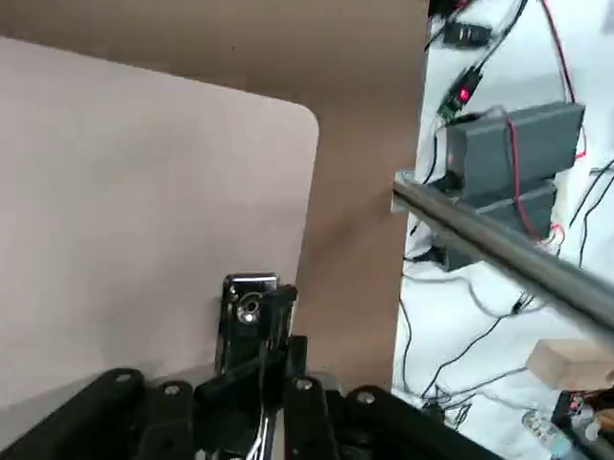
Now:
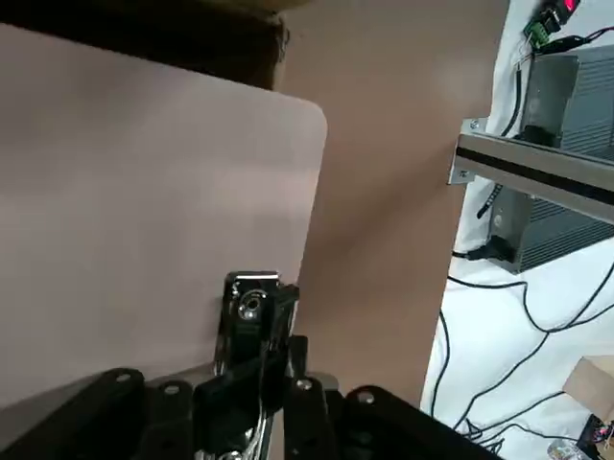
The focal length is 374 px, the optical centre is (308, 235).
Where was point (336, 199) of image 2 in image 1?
[311, 226]
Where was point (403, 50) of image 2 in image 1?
[348, 135]
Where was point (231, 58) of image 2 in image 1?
hidden
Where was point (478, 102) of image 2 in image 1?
[404, 160]
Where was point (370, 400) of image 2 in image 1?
on the gripper
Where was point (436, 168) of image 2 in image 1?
[381, 202]
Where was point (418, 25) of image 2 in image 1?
[357, 120]
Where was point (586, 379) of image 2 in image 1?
[540, 356]
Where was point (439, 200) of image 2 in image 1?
[386, 223]
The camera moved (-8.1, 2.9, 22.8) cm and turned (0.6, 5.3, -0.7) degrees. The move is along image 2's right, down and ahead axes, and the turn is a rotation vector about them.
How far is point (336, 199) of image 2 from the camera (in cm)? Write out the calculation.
In image 1: (311, 226)
Lens distortion: small
With the camera's turn undone = (311, 226) rotated by (-0.6, -5.3, 0.7) degrees = (276, 230)
Parallax in x = 276 - 336 = -60 px
Pixels from centre = 276 - 308 = -32 px
Depth = (focal length · move right - pixels from centre · move ahead) / parallax = (374 · (-8.1) - (-32) · 22.8) / (-60) = (-3029.4 - (-729.6)) / (-60) = -2299.8 / (-60) = 38.3 cm
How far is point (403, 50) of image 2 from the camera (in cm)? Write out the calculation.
In image 1: (348, 135)
Lens distortion: small
With the camera's turn undone = (348, 135) rotated by (-0.6, -5.3, 0.7) degrees = (314, 140)
Parallax in y = 140 - 50 = 90 px
Pixels from centre = 140 - 235 = -95 px
Depth = (focal length · move down - pixels from centre · move ahead) / parallax = (374 · 2.9 - (-95) · 22.8) / 90 = (1084.6 - (-2166)) / 90 = 3250.6 / 90 = 36.1 cm
